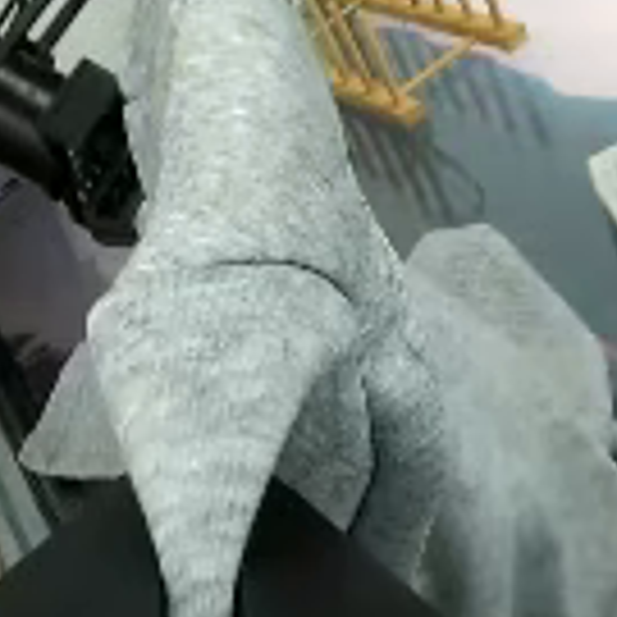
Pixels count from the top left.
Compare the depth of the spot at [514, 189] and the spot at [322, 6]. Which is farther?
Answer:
The spot at [322, 6]
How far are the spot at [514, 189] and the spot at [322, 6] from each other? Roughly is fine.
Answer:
437 millimetres
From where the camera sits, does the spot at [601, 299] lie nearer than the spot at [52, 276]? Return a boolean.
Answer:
True
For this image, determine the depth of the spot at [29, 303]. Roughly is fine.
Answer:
915 millimetres
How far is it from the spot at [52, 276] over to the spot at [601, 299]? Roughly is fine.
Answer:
502 millimetres
